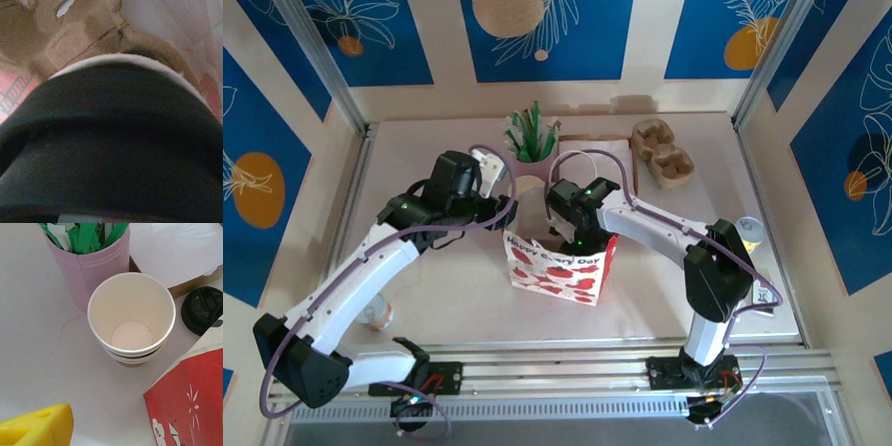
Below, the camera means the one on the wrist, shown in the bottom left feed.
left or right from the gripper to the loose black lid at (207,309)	right
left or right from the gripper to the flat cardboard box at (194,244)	right
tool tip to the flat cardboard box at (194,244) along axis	36.5 centimeters
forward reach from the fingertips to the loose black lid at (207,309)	26.4 centimeters
